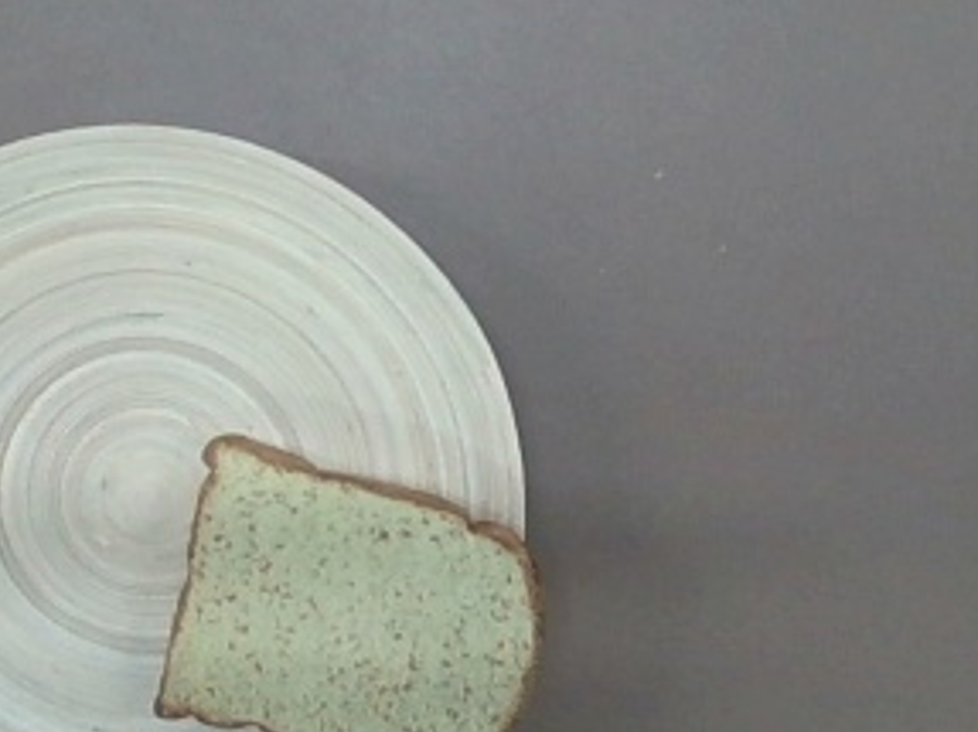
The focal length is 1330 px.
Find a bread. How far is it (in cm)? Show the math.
Pixel: (352, 624)
Edges: (189, 573), (533, 671)
Apparent span = √((533 − 189)² + (671 − 573)²) = 358 px
Actual span ≈ 13.9 cm
Depth = focal length × actual span ÷ apparent span = 1330 × 13.9 ÷ 358 = 51.6 cm
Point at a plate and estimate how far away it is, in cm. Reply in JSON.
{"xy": [11, 369], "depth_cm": 53.3}
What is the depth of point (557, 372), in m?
0.543
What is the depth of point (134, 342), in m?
0.533
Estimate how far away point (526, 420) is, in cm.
54.6
